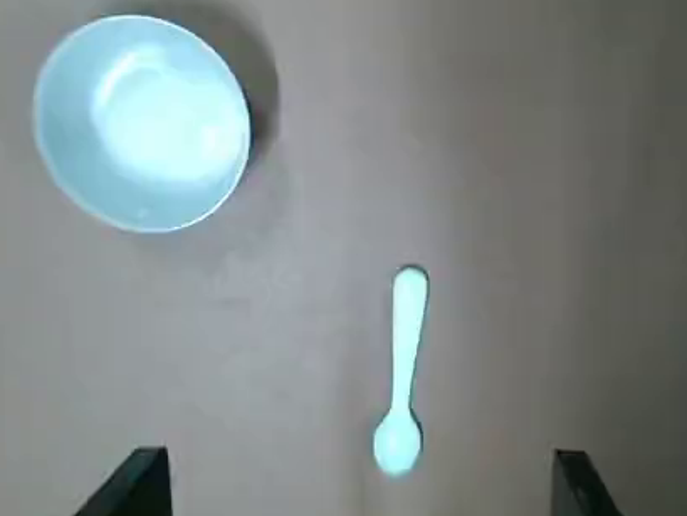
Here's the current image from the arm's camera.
Find the spoon and give the pixel.
Answer: (400,372)
